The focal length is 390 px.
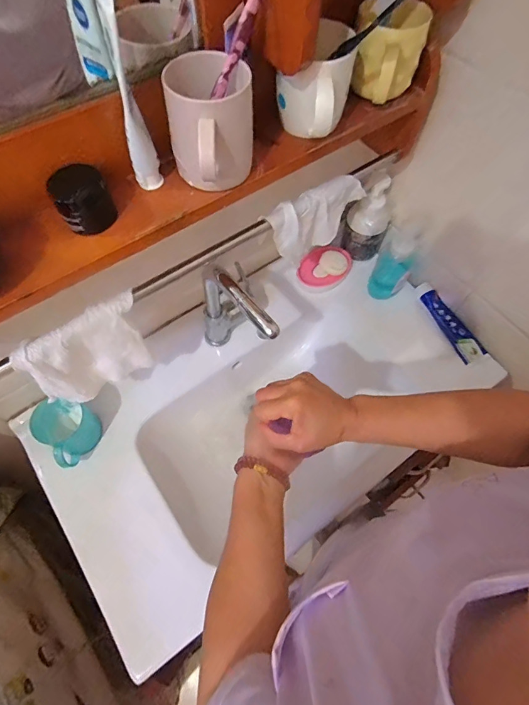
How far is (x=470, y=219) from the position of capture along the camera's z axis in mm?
650

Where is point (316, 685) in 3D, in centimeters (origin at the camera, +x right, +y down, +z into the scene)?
(2.9, 18.7, 21.7)

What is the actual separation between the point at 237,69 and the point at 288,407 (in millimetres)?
350

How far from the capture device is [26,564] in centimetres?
66.2

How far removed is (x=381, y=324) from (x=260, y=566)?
1.817 feet

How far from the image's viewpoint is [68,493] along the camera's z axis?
64.5cm

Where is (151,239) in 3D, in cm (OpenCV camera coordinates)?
(-12.3, -12.3, 42.2)

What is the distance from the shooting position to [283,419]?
17.56 inches

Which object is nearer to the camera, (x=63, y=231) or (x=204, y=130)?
(x=204, y=130)

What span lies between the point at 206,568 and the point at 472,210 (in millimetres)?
719

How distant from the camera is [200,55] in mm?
381

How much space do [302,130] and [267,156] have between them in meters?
0.050

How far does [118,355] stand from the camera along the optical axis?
1.718 ft

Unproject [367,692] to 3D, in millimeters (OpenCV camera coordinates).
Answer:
(54, 179, 204)

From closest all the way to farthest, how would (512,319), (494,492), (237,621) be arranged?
(494,492)
(237,621)
(512,319)

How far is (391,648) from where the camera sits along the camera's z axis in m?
0.226

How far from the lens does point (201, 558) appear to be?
615 mm

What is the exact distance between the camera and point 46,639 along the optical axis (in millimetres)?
595

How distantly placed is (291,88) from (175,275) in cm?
25.1

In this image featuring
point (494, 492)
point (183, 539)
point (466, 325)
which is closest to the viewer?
point (494, 492)

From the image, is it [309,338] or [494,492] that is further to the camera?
[309,338]

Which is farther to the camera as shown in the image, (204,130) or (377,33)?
(377,33)

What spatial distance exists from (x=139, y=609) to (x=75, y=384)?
349mm
